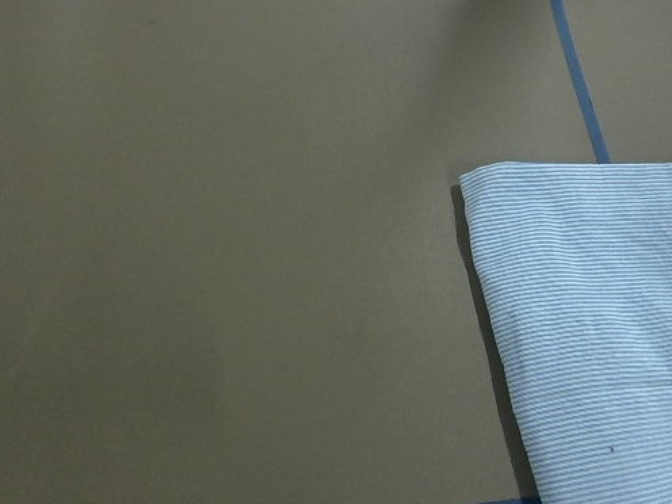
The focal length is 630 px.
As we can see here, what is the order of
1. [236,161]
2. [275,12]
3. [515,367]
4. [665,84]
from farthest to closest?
1. [665,84]
2. [275,12]
3. [236,161]
4. [515,367]

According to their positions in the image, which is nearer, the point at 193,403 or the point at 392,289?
the point at 193,403

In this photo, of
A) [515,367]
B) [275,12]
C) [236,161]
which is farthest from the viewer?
[275,12]

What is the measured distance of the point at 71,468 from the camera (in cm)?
26.7

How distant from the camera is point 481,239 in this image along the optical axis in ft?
1.108

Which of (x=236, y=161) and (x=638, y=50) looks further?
(x=638, y=50)

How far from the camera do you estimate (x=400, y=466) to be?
28.9 centimetres

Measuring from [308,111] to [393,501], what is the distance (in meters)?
0.209

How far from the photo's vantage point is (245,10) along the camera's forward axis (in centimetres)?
37.8

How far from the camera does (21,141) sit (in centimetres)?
31.9

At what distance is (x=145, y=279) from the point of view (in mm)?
303

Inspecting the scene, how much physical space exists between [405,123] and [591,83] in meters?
0.139

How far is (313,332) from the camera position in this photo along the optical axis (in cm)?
30.7

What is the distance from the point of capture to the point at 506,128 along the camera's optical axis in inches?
14.93

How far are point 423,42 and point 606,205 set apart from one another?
15.1cm

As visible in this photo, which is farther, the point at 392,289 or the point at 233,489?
the point at 392,289

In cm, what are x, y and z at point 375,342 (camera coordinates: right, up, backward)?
(2.0, -4.4, -31.1)

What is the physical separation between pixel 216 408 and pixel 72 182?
0.132 m

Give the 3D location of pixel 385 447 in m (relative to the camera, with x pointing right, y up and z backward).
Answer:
(0.023, -0.090, -0.292)

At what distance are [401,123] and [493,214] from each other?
3.01 inches

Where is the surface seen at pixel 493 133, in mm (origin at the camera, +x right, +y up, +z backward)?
(96, 72, -376)

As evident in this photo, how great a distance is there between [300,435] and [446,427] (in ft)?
0.229

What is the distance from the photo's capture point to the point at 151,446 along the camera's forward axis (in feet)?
0.902
